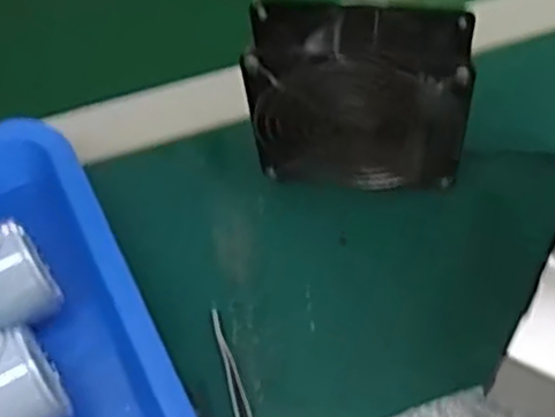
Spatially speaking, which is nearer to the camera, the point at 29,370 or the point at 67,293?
the point at 29,370

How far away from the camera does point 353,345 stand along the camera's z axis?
438 millimetres

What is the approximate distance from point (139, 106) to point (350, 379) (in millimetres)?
234

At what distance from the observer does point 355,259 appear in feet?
1.520

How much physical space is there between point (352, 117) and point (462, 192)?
0.097 m

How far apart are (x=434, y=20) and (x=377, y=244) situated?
5.44 inches

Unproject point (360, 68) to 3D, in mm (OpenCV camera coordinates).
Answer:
(43, -73, 405)

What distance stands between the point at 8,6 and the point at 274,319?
74.0 centimetres

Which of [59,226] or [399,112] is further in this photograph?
[59,226]

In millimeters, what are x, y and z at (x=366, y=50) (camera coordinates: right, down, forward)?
(46, -81, 400)

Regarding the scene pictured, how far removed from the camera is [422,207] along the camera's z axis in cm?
47.2

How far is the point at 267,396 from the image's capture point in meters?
0.427

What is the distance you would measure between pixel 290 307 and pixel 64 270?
0.129 m

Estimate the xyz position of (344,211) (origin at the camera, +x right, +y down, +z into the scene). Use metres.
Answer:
(0.041, 0.002, 0.478)

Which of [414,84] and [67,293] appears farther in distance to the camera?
[67,293]

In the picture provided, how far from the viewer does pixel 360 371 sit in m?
0.433

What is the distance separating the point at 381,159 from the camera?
1.463ft

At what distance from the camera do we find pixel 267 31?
416 mm

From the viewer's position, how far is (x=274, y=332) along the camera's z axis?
44.1 cm

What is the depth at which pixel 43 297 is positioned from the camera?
426mm

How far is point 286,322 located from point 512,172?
6.52 inches
